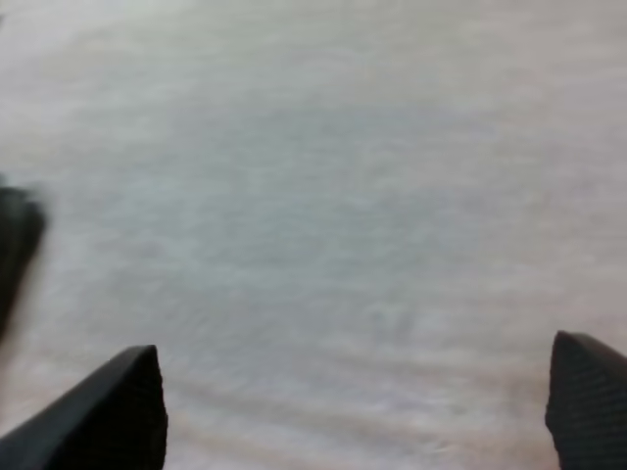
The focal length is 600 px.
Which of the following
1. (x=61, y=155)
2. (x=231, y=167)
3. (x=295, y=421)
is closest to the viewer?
(x=295, y=421)

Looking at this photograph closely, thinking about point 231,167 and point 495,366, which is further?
point 231,167

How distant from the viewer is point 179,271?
1.523 ft

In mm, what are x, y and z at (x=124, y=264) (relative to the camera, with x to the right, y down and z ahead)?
(-160, 17, 492)

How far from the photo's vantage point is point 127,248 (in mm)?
497

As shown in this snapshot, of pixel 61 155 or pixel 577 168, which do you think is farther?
pixel 61 155

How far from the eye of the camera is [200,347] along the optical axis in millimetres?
431

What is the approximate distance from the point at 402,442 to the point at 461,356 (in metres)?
0.061

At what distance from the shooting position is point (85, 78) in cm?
60.5

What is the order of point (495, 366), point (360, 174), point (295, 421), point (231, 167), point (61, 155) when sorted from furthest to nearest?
point (61, 155) → point (231, 167) → point (360, 174) → point (295, 421) → point (495, 366)

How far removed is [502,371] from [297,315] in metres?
0.138

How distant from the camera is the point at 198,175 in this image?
1.615ft

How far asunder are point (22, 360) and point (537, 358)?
409 mm

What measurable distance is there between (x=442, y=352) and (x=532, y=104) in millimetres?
170

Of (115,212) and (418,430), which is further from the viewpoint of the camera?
(115,212)

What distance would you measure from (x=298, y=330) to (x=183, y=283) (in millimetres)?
110

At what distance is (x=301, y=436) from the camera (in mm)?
376

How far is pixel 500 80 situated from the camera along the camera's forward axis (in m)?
0.403

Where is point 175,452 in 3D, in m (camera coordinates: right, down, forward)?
(-0.099, 0.143, 0.411)

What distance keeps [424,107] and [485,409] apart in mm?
209

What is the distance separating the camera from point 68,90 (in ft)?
2.003

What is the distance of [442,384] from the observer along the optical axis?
350 millimetres

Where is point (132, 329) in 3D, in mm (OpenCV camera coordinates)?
(-145, 66, 464)
